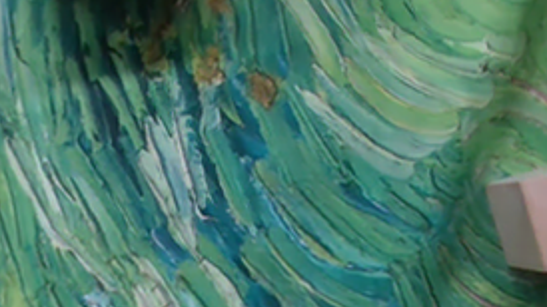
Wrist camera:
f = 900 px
What depth would a depth sensor at the camera report for the surface at (126,132)? Measure in meters. Just the number.

0.310

what's the real distance the surface at (362,168) to the surface at (484,278)
Measure in meters. Just the number.

0.058

distance the surface at (98,240) and the surface at (332,120)
Measure in meters. Just the number.

0.092

How far away does the surface at (262,80) sit from the point where this was shot? Measure in meters. Just the number.

0.319

Guess how far the surface at (332,120) is from the lens. Measure in meters. Just the number.

0.323

